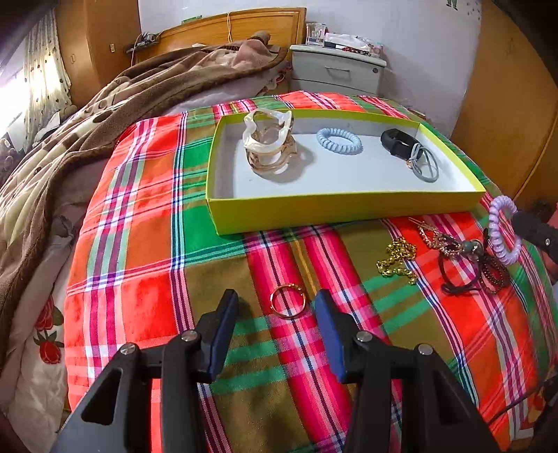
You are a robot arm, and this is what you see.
**Which is further into the scene, the spot at (165, 145) or the yellow box seen at (348, 208)?**
spot at (165, 145)

**Please report the distance between the lens and the plaid cloth seen at (138, 244). Use centimetres.**
14.5

**What is the distance between the camera and the grey elastic seen at (423, 163)? Use centimetres.**
21.2

